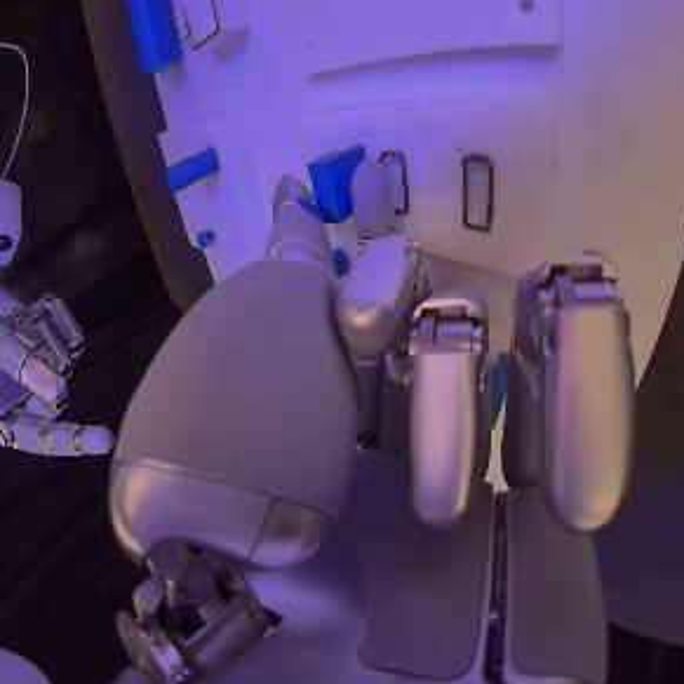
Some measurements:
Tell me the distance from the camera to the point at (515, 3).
approximately 63 millimetres
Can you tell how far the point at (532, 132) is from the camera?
approximately 84 millimetres
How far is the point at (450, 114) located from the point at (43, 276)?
approximately 1139 millimetres
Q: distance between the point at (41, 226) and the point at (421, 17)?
approximately 1112 millimetres
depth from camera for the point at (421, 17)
approximately 82 millimetres
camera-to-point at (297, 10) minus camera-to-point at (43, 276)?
approximately -608 millimetres
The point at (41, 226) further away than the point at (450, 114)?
yes
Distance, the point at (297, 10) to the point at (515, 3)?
approximately 93 millimetres
